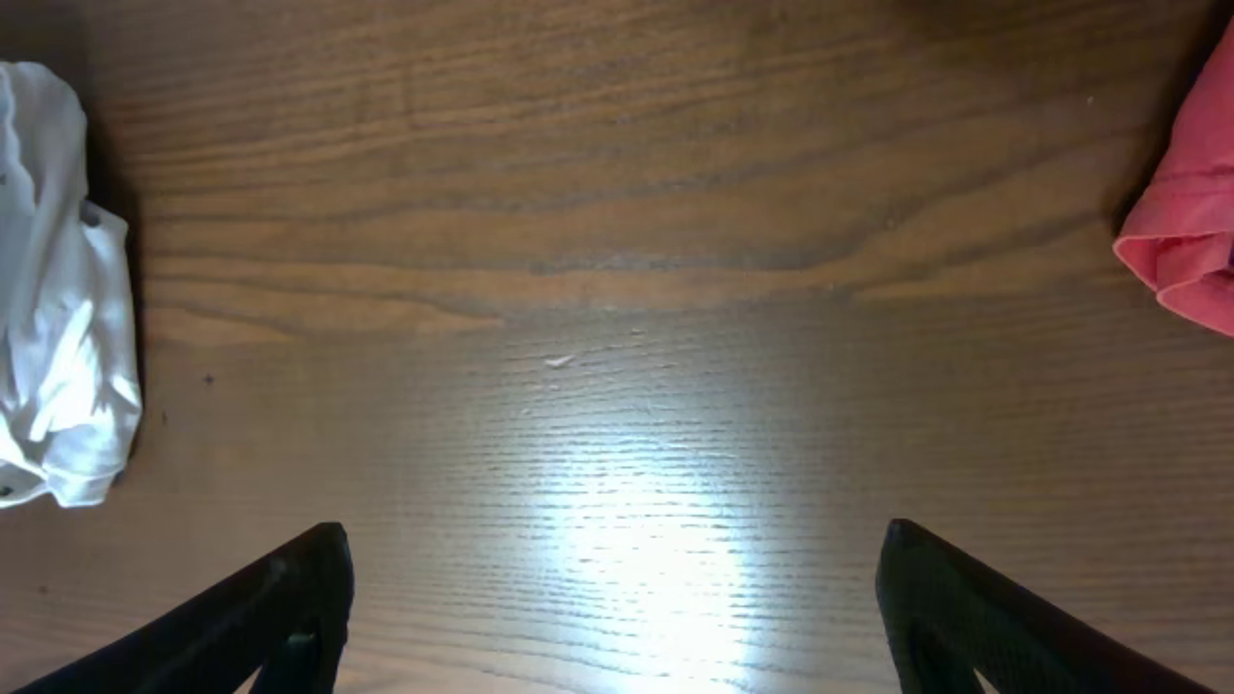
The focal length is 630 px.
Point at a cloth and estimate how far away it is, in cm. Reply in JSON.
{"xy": [70, 398], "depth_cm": 29.6}
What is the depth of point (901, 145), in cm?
21.6
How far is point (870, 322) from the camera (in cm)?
23.0
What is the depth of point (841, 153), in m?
0.22
